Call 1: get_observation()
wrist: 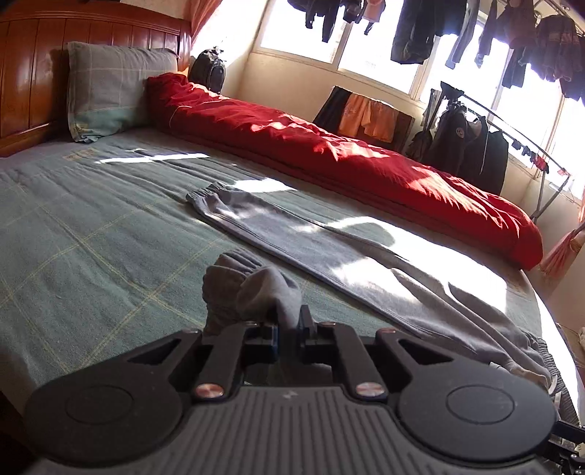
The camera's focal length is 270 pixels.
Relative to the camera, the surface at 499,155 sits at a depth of 63.3 inches.
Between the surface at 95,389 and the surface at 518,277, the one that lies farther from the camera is the surface at 518,277.
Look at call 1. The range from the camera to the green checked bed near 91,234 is 13.5 inches.
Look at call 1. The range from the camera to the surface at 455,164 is 54.1 inches.
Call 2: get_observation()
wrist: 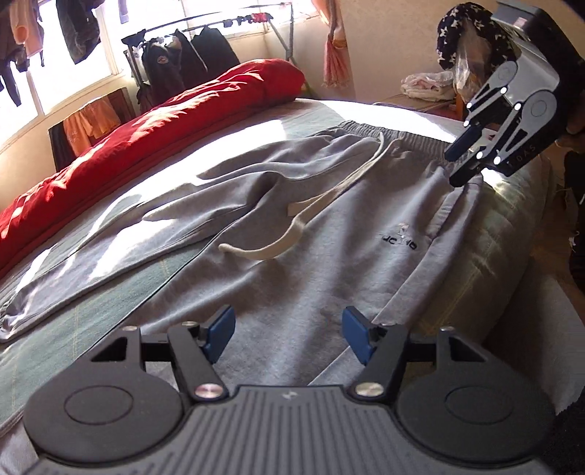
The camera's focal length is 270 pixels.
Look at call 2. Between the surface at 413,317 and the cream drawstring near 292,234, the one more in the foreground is the surface at 413,317.
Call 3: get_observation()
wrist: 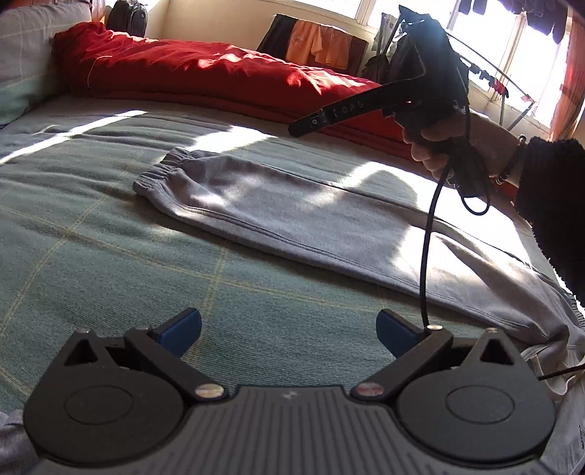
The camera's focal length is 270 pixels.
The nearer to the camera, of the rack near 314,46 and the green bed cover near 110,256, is the green bed cover.
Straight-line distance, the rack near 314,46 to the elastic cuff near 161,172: 59.6 inches.
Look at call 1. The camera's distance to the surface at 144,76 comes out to 32.5 inches.
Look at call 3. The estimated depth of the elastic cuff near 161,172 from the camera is 11.5 inches.
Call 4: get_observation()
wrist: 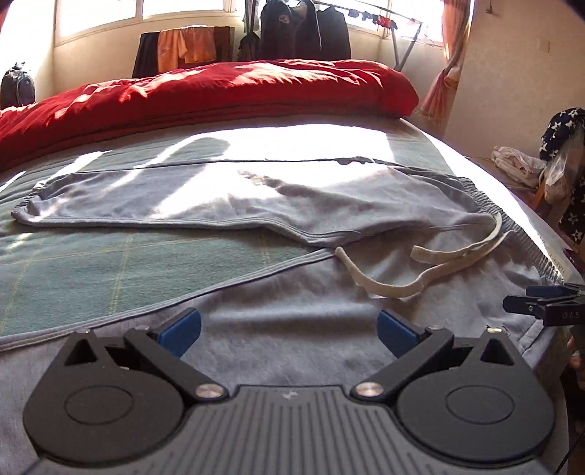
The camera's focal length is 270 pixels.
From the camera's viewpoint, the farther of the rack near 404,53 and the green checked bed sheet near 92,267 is the rack.
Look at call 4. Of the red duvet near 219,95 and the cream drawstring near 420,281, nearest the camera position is the cream drawstring.
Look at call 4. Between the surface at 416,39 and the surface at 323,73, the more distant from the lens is the surface at 416,39.
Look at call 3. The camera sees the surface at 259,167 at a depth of 14.7 inches.
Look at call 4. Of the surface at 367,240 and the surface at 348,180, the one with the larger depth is the surface at 348,180.
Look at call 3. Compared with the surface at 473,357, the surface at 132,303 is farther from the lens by 4.5 inches.
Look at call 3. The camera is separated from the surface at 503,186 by 30.1 inches.
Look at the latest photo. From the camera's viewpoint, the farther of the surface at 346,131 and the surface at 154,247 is the surface at 346,131.
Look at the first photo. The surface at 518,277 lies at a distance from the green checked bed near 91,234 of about 50.6 inches.
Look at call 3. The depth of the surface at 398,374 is 2.5 inches.
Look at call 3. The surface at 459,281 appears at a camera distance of 12.3 inches.
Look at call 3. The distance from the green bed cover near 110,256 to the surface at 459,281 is 15.8 inches.
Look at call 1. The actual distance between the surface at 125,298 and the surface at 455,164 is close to 67.8 inches.
